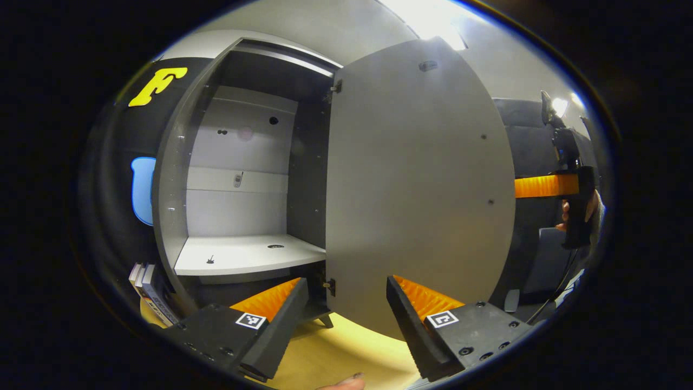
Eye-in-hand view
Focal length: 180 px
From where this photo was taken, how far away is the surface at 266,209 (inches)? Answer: 21.1 in.
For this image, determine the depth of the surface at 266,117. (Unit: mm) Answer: The surface at 266,117 sits about 521 mm away.
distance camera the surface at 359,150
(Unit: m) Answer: That's 0.333 m.
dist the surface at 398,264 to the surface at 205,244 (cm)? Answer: Somewhere around 46.7 cm.
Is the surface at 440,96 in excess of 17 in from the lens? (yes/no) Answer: no
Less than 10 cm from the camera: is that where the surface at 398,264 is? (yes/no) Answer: no
